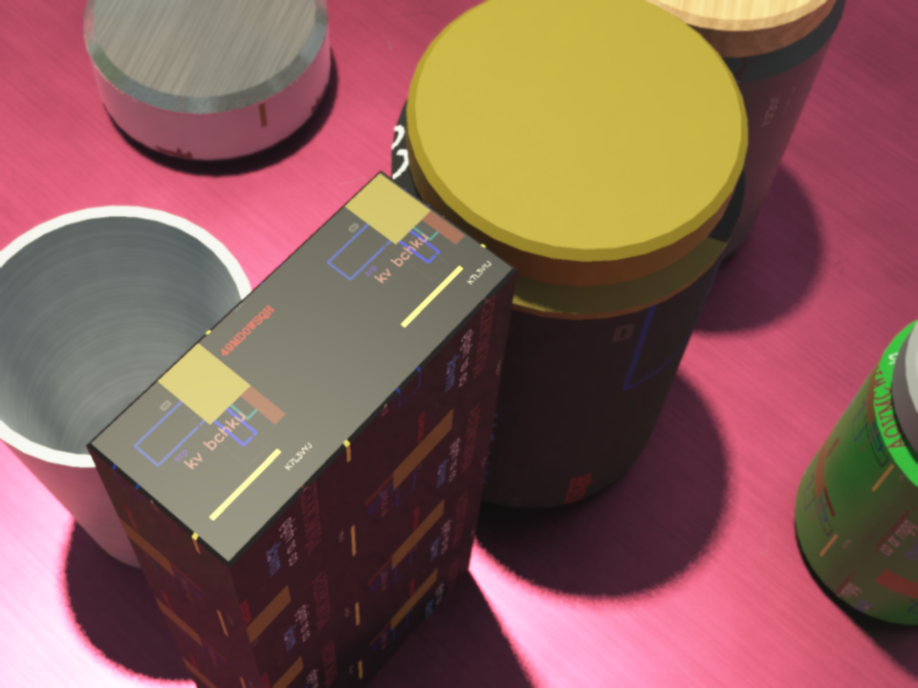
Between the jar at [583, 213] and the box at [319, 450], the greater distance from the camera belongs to the jar.
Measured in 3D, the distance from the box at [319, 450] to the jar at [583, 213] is 97 mm.
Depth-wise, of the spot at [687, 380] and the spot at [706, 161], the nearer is the spot at [706, 161].
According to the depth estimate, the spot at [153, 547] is 287 mm from the camera.
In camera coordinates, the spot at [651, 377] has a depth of 384 mm.
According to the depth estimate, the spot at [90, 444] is 258 mm from the camera.
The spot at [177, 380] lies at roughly 265 mm from the camera.
